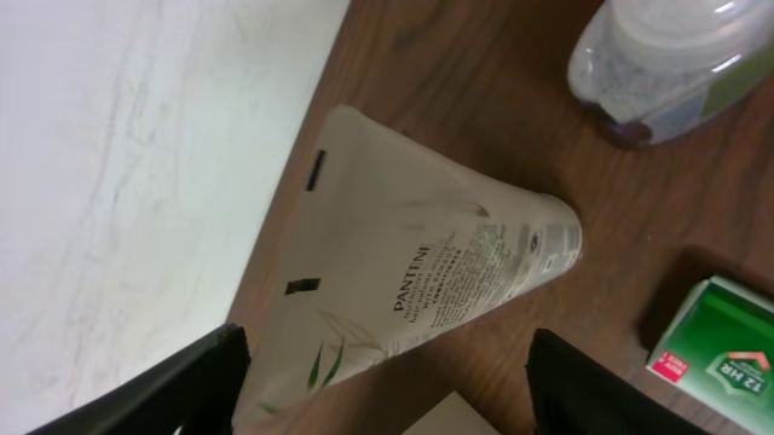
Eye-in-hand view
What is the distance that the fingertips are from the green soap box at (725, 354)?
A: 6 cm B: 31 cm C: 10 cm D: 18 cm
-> D
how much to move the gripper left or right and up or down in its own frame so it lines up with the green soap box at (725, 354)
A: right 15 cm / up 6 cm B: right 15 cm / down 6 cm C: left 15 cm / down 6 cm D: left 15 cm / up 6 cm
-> B
